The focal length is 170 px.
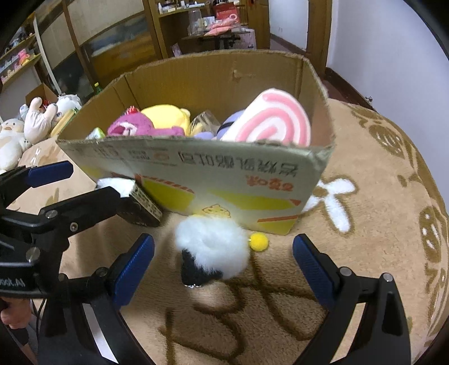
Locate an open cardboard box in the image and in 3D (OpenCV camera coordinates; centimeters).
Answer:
(213, 168), at (-0.5, -0.9, 8.6)

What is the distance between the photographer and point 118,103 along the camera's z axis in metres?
0.195

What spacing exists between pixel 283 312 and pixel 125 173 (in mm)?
173

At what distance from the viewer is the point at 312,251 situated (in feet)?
0.275

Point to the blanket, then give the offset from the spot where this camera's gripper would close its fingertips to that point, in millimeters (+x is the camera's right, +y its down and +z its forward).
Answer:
[365, 225], offset (145, 4, 2)

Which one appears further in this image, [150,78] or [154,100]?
[154,100]

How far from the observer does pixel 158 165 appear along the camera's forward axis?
0.318 feet

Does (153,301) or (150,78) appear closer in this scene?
(153,301)

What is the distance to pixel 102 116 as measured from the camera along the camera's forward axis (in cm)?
17.5

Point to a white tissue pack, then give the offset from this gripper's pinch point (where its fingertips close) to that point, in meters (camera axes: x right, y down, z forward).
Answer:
(143, 205), offset (-0.070, -0.020, 0.008)

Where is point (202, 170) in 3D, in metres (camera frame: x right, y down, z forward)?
(-0.011, -0.008, 0.090)

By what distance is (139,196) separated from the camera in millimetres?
129

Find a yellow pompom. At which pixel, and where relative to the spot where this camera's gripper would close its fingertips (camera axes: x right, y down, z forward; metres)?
(258, 242), offset (0.028, 0.009, 0.004)

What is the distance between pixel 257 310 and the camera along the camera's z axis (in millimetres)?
113

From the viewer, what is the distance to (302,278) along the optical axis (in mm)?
122

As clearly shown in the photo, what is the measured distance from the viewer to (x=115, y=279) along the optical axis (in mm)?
60

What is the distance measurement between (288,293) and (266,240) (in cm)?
5.1

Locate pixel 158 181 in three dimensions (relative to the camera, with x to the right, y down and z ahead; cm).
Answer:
(-4.6, -0.3, 11.7)

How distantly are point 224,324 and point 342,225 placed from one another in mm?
141

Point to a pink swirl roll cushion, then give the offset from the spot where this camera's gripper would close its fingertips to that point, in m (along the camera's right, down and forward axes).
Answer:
[272, 120], offset (0.030, -0.078, -0.028)

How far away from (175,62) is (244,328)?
0.924 feet

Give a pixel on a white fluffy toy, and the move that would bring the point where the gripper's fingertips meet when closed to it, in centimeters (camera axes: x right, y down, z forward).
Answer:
(213, 247), offset (-0.8, 0.6, -1.5)

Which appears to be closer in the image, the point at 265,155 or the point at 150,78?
the point at 265,155
